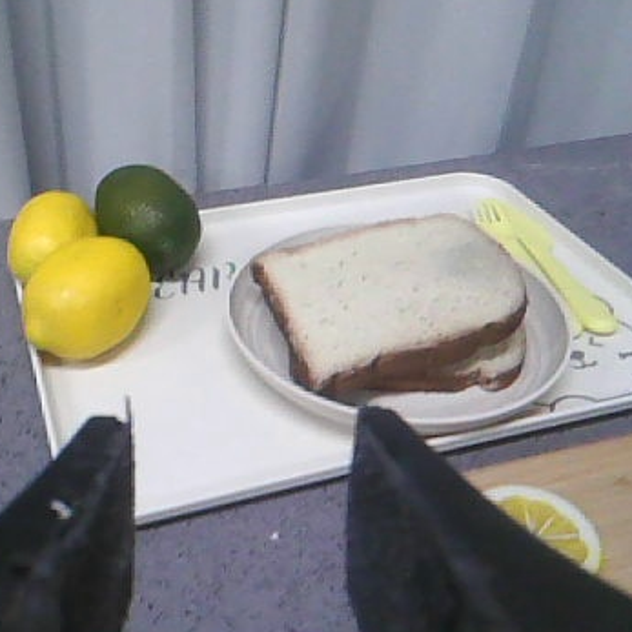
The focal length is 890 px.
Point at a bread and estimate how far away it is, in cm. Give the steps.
Position in the image: (403, 305)
Endpoints: (272, 311), (525, 299)
Size in the image = sqrt((525 - 272)**2 + (311 - 299)**2) = 253 px
Physical size ~ 13.4 cm
Distance = focal length * physical size / size in the image = 890 * 13.4 / 253 = 47.1 cm
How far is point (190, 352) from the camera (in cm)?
52.1
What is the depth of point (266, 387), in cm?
49.3
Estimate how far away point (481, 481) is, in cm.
41.3
